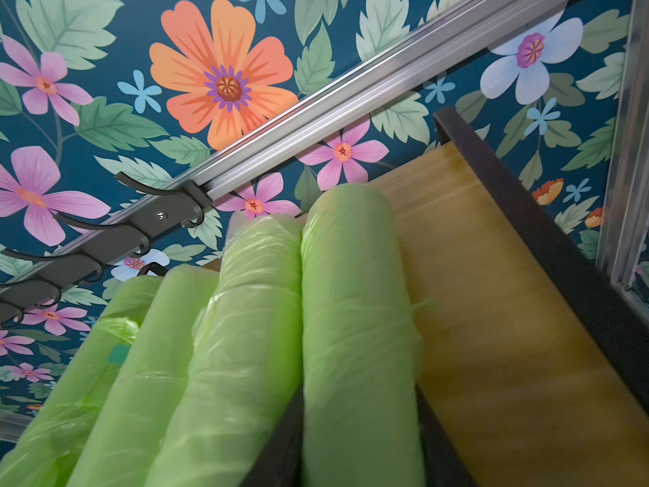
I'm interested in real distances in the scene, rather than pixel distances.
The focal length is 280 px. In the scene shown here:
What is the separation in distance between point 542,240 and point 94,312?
0.584m

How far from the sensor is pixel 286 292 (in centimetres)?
12.0

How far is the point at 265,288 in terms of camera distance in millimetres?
120

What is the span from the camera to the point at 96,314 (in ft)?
1.567

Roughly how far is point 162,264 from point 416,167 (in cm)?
36.3

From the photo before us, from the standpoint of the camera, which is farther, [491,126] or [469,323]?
[491,126]

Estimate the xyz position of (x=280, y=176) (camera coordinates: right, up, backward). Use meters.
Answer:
(-0.047, 0.070, -0.315)

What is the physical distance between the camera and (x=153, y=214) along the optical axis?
297mm

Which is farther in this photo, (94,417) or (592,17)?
(592,17)

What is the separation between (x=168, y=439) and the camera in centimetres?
10.0

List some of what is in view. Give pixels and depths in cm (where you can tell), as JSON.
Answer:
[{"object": "green roll", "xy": [353, 339]}, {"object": "top board", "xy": [500, 339], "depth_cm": 10.3}]

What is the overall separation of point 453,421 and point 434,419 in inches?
0.96

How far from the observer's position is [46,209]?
1.109ft

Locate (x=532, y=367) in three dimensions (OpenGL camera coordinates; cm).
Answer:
(7.3, -4.1, -9.3)

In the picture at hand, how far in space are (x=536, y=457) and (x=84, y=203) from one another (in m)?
0.425

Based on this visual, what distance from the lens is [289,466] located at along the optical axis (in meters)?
0.073

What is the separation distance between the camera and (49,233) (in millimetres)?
361

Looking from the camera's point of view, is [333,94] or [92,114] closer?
[333,94]
